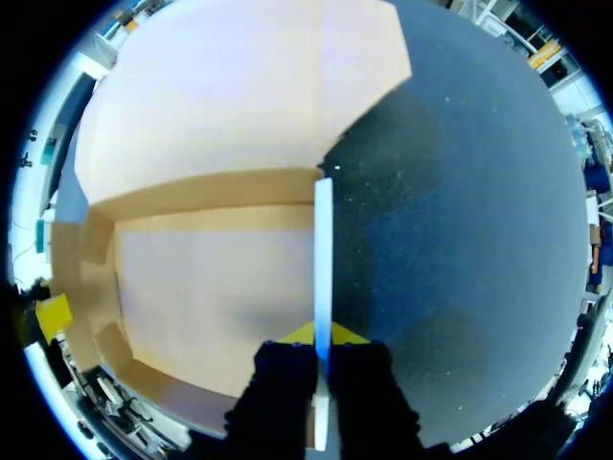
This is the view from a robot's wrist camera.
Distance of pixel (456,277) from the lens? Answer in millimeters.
Approximately 105 mm.
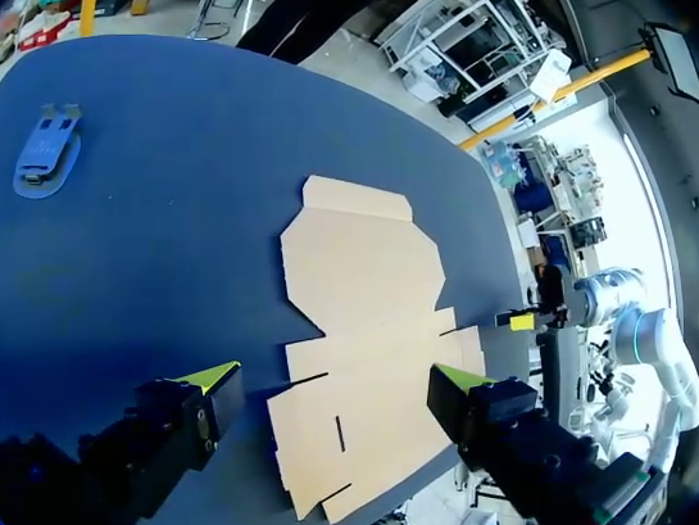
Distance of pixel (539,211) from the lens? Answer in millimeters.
Approximately 3520 mm.
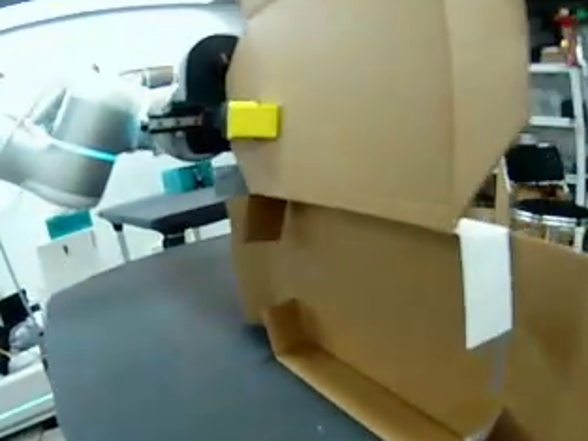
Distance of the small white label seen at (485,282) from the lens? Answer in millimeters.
Approximately 148 mm.
